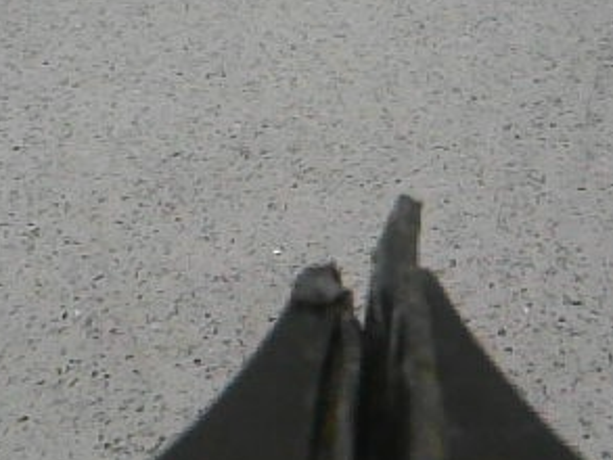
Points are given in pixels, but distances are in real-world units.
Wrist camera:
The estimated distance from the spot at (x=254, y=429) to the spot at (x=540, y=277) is 0.29m.
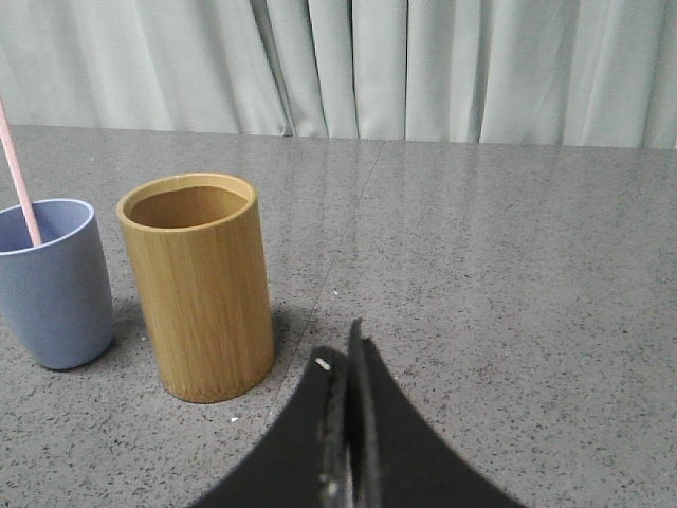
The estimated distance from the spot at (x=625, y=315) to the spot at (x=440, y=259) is 0.15m.
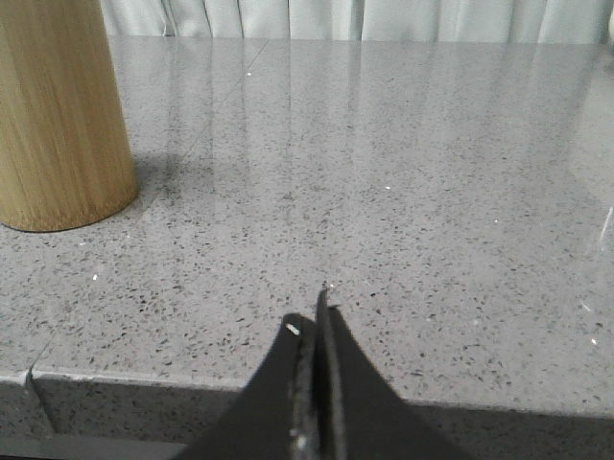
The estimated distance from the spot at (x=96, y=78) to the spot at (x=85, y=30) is 0.02m.
